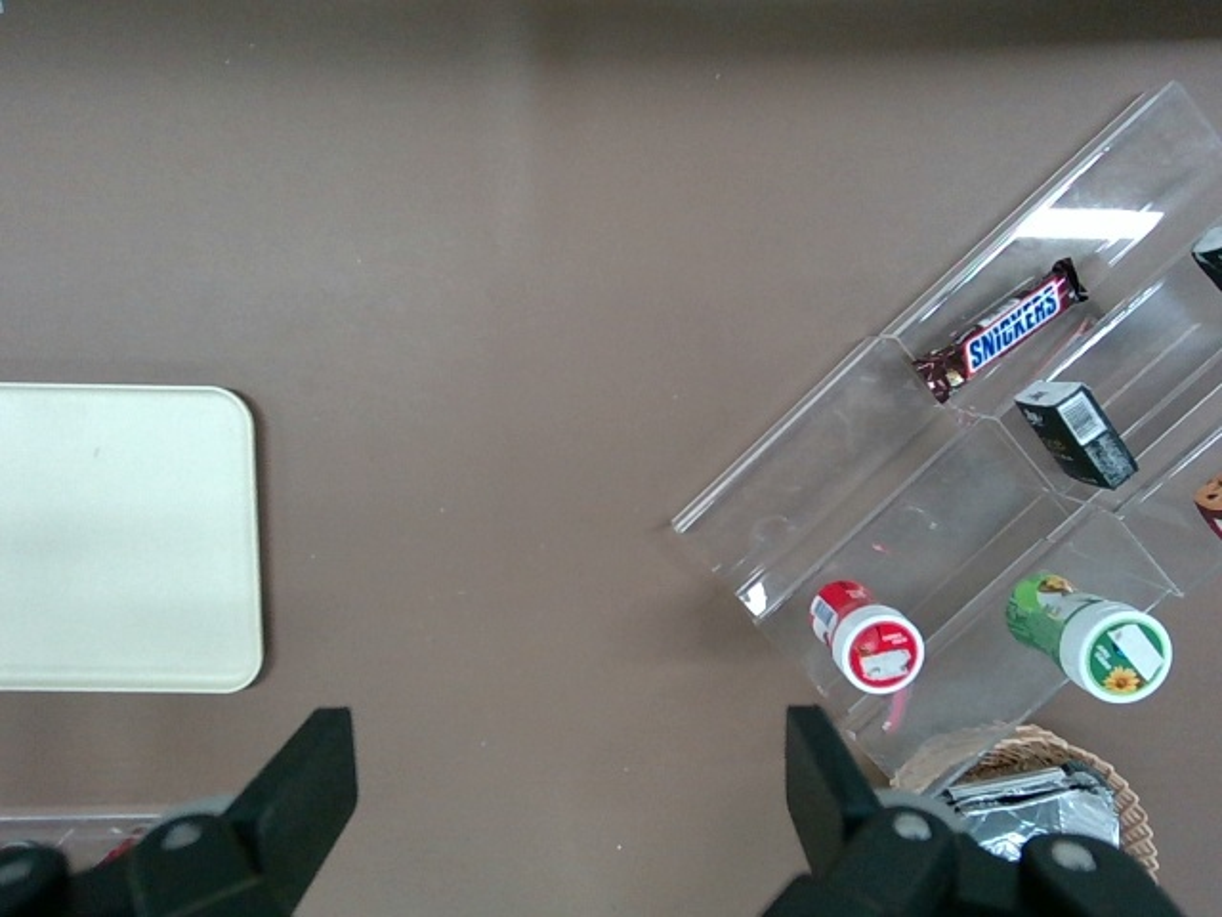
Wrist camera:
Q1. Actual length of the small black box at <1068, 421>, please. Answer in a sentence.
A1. The actual length of the small black box at <1068, 421> is close to 8 centimeters.

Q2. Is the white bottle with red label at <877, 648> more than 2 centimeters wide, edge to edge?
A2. yes

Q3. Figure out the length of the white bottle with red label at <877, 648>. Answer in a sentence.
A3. In the real world, the longest dimension of the white bottle with red label at <877, 648> is about 7 centimeters.

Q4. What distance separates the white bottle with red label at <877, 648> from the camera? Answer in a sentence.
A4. The white bottle with red label at <877, 648> is at a depth of 45 centimeters.

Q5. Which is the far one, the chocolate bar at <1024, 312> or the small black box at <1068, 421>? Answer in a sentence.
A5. Checking the chocolate bar at <1024, 312> against the small black box at <1068, 421>, the farther from the camera turns out to be the chocolate bar.

